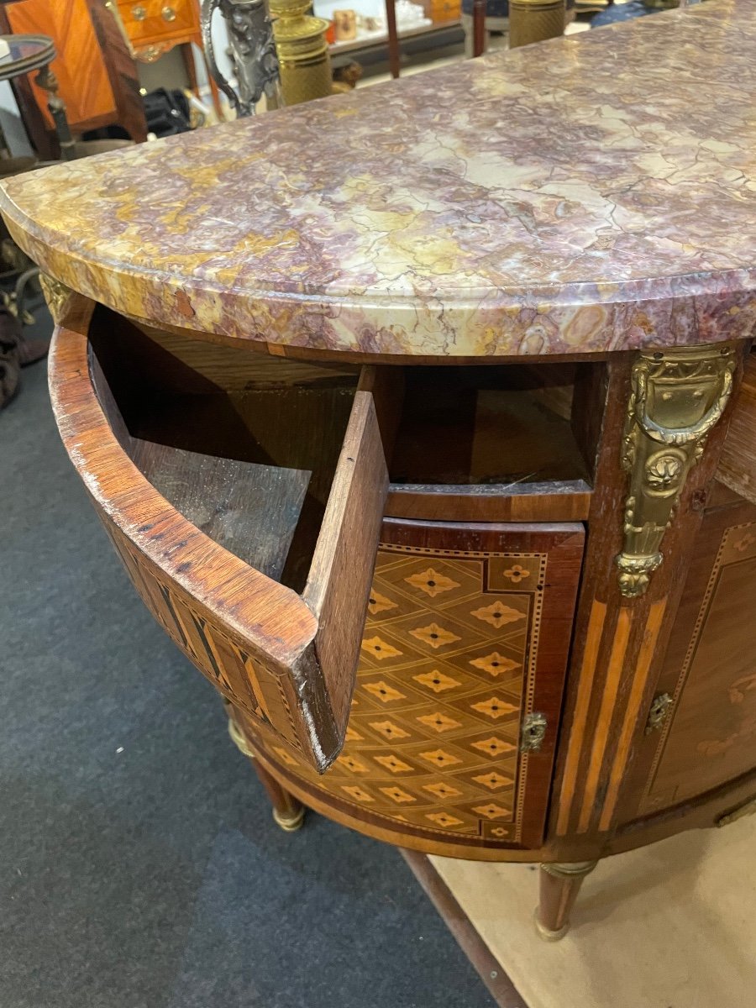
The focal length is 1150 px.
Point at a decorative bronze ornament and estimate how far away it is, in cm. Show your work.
Pixel: (666, 444)
Edge pixels: (624, 594), (692, 348)
Apparent size = sqrt((692 - 624)**2 + (594 - 348)**2) = 255 px
Physical size ~ 16.1 cm
Distance = focal length * physical size / apparent size = 1150 * 16.1 / 255 = 72.6 cm
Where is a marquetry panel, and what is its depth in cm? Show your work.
Pixel: (454, 690)
Edge pixels: (399, 841), (514, 526)
Apparent size = sqrt((514 - 399)**2 + (841 - 526)**2) = 335 px
Physical size ~ 26.9 cm
Distance = focal length * physical size / apparent size = 1150 * 26.9 / 335 = 92.3 cm
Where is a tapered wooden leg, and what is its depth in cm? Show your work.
Pixel: (271, 785)
Edge pixels: (228, 717), (298, 827)
Apparent size = sqrt((298 - 228)**2 + (827 - 717)**2) = 130 px
Physical size ~ 14.5 cm
Distance = focal length * physical size / apparent size = 1150 * 14.5 / 130 = 128.3 cm
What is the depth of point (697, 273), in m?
0.675
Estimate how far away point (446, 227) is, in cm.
74.8
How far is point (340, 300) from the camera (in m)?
0.694
